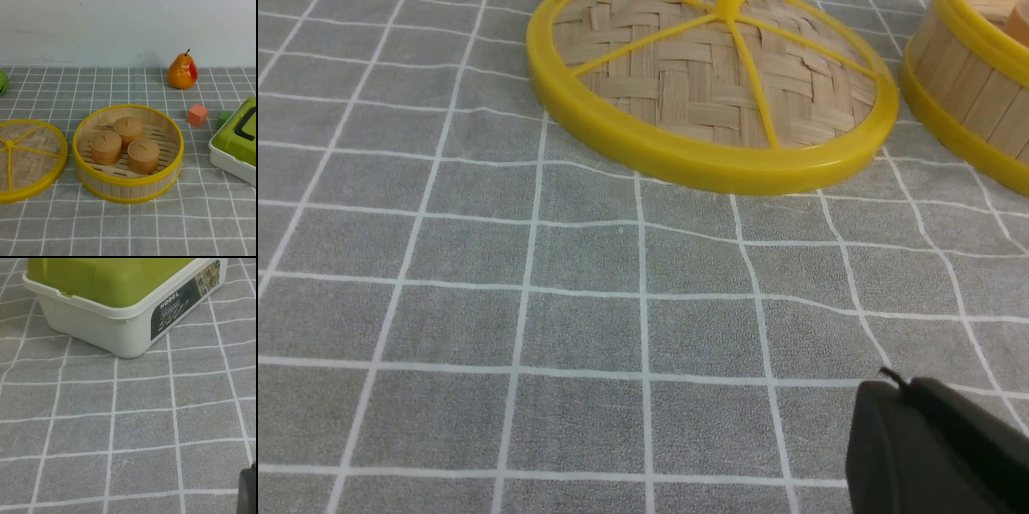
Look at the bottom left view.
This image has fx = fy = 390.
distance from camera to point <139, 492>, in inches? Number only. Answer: 10.1
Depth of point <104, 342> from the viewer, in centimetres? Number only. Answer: 37.7
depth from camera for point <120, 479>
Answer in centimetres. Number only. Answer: 26.7
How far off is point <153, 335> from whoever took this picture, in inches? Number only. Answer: 14.6
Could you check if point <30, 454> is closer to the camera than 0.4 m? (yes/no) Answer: yes
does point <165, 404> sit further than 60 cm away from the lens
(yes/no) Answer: no
